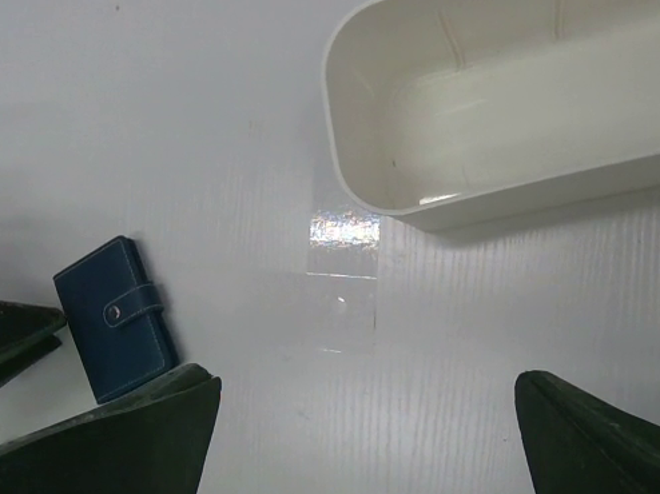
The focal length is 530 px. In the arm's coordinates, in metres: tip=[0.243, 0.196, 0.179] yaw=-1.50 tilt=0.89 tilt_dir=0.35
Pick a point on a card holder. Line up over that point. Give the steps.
Card holder: at (107, 295)
Where the gripper would land: (465, 340)
Gap right in the image ~ -0.246 m
Gap up in the image ~ 0.026 m
Image right, in the arm's axes = (cos(yaw), sin(yaw)) = (cos(-1.50), sin(-1.50)) = (0.071, -0.997)
Image up, in the arm's axes = (-sin(yaw), cos(yaw)) = (0.997, 0.071)
Move = gap right * image right + gap up * image up = -0.246 * (0.071, -0.997) + 0.026 * (0.997, 0.071) = (0.008, 0.247) m
Goal = tip + move = (0.243, 0.196) + (0.008, 0.247) = (0.251, 0.443) m
Distance to move = sqrt(0.008**2 + 0.247**2) = 0.247 m
Lined up before the move (within 0.02 m)? 0.247 >= 0.02, so no
